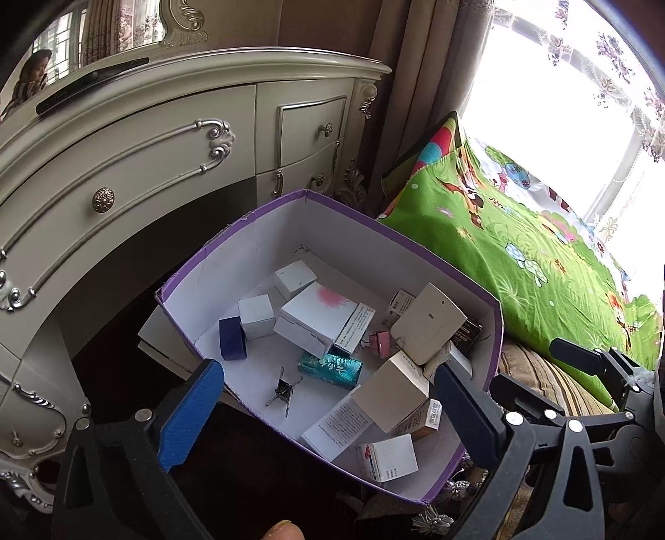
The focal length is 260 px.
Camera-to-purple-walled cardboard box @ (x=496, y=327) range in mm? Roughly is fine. approx. 244 mm
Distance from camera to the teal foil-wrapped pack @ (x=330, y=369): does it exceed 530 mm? no
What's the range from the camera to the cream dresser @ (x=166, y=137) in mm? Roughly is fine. approx. 212 mm
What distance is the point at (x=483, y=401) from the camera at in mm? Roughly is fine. approx. 69 mm
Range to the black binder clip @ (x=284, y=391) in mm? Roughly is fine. approx. 262 mm
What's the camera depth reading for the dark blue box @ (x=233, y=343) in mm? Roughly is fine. approx. 279 mm
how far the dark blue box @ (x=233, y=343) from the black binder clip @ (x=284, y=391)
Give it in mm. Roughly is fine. approx. 81 mm
